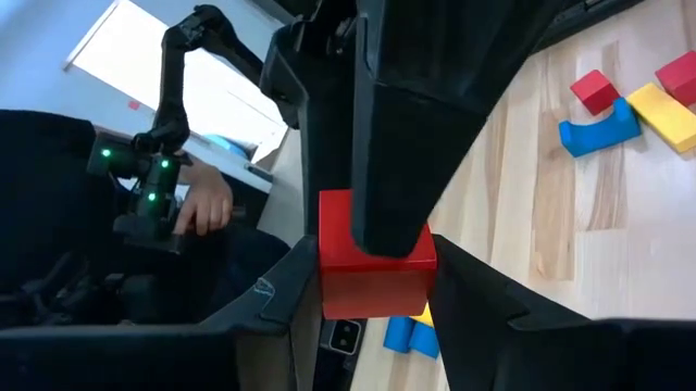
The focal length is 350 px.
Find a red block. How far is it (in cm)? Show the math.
Position in the image: (593, 88)
Edge pixels: (584, 77), (607, 106)
Span in pixels = √((607 - 584)² + (106 - 77)²) = 37 px
Physical span ≈ 4.0 cm
Distance = focal length × physical span / span in pixels = 350 × 4.0 / 37 = 37.8 cm
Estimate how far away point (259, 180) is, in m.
3.87
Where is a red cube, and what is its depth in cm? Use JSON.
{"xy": [675, 75], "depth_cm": 30.7}
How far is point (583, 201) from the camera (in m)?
0.35
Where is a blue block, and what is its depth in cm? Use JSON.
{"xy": [585, 139], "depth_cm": 35.9}
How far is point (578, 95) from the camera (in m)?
0.38
